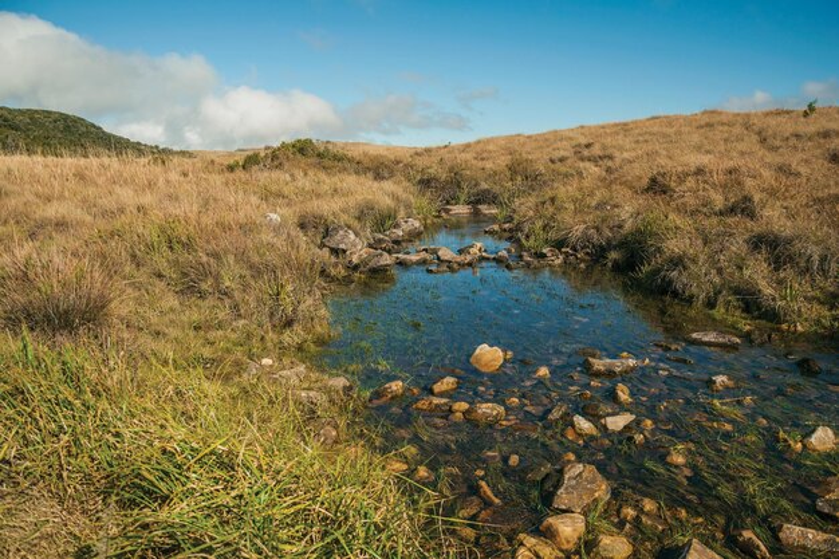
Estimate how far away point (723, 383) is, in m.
5.164
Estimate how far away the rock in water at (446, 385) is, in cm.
513.7
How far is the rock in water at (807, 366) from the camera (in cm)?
554.1
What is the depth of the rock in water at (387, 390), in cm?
503.1
